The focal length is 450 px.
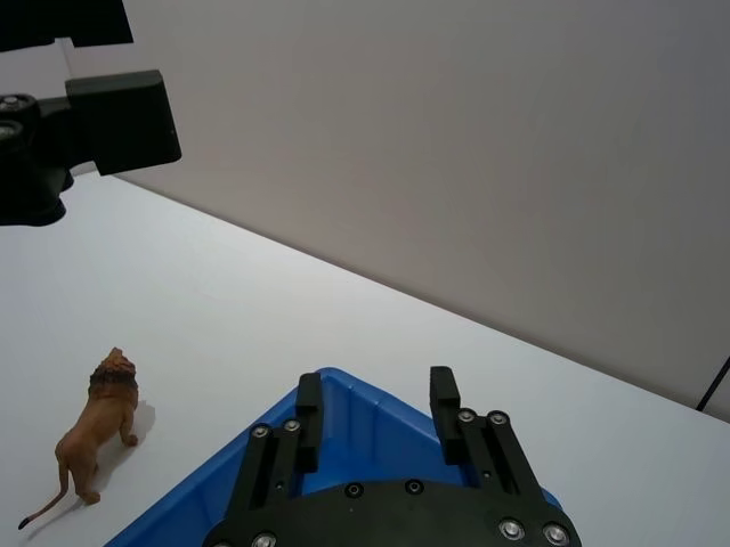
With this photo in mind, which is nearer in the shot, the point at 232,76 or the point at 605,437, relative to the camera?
the point at 605,437

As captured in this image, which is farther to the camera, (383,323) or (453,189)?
(383,323)

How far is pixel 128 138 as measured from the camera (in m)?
0.097

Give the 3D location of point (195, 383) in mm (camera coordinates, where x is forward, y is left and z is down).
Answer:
(408, 152, 100)

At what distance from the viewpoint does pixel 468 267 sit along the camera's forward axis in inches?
18.40

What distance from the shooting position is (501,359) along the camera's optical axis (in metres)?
0.437

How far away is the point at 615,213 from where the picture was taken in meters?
0.366

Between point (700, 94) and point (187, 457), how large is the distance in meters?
0.457

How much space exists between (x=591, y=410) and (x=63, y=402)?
18.17 inches

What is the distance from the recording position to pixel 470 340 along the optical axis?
459 millimetres

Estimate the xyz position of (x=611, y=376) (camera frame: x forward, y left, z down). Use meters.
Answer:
(0.419, -0.234, 0.096)

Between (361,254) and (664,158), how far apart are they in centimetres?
31.6

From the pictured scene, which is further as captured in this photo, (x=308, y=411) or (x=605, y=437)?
(x=605, y=437)

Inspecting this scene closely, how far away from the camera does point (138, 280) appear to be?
20.90 inches

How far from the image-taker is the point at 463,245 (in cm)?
45.9

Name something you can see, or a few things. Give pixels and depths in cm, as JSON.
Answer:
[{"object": "lion", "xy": [95, 438], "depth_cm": 30.8}]

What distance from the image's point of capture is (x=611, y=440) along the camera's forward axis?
363 mm

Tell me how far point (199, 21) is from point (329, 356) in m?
0.416
